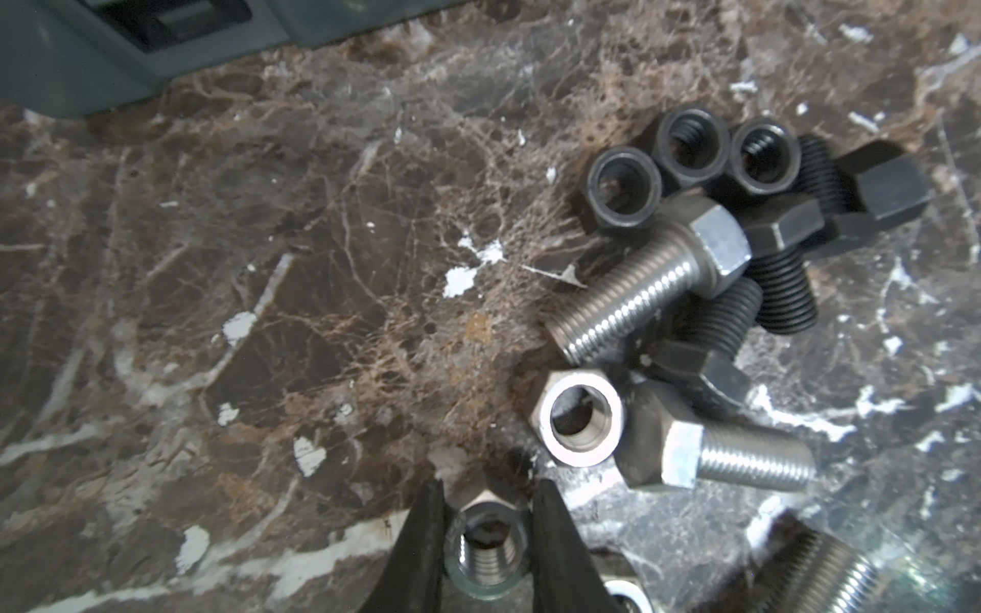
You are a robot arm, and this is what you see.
In the photo, compared with the silver screw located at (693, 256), is the large silver hex nut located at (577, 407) down or up? Answer: Down.
Does the large silver hex nut span less than 1.8 in in width? Answer: Yes.
In this wrist photo, which way must the silver screw be shifted sideways to sit at the horizontal centre? Answer: Left.
